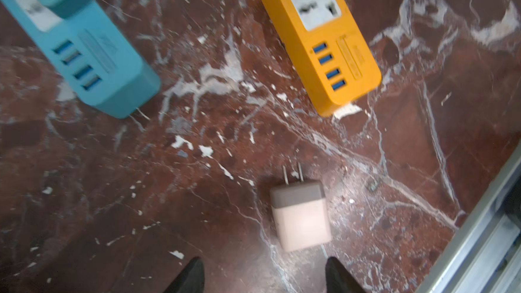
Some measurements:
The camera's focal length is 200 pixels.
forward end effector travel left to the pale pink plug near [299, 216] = 5 cm
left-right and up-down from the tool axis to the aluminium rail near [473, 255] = Right by 20 cm; down by 8 cm
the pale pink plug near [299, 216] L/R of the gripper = Right
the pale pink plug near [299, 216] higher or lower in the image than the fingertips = Higher
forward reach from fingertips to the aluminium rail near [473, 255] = 7 cm
